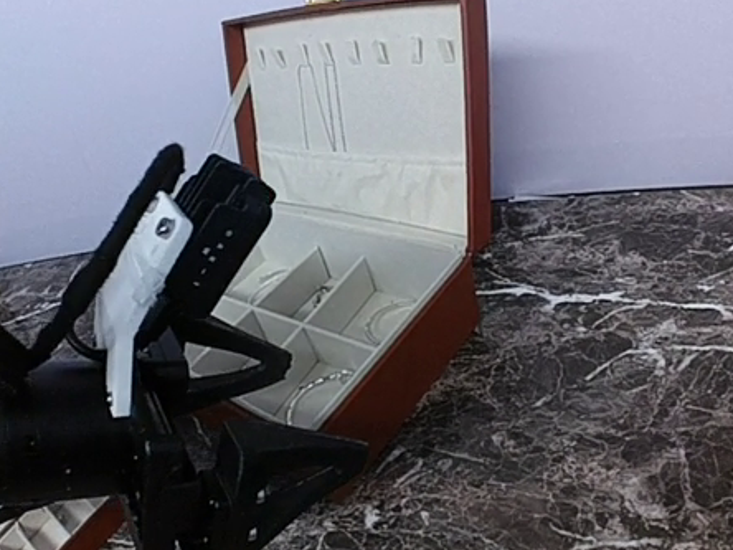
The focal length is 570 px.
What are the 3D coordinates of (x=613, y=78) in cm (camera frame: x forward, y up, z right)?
(46.3, 18.1, 22.4)

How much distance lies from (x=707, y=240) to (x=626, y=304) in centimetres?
11.2

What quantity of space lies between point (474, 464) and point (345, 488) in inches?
3.04

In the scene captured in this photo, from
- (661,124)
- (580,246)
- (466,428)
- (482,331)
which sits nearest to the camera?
(466,428)

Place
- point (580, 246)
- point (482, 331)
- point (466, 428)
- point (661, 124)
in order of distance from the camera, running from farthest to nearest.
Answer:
1. point (661, 124)
2. point (580, 246)
3. point (482, 331)
4. point (466, 428)

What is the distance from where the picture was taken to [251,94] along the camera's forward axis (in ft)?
1.56

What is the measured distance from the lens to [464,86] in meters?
0.33

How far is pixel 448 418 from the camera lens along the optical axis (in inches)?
13.47

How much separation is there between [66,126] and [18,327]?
0.24m

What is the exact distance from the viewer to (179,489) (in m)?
0.18

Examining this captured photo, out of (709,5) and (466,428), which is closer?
(466,428)

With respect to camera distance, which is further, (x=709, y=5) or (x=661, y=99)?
(x=661, y=99)

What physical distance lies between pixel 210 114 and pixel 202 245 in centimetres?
42.4

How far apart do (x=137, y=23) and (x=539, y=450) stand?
0.53m

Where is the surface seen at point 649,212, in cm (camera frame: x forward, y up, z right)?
(46.0, 5.8, 25.2)

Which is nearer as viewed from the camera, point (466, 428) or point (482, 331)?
point (466, 428)

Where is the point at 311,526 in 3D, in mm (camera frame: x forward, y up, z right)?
(303, -144, -32)

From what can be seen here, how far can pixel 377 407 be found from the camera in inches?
12.57

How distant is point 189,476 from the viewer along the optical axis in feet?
0.60

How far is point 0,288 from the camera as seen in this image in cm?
67.5

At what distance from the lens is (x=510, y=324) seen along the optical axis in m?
0.40

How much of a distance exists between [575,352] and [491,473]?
108 millimetres

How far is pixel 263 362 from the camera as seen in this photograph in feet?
0.94
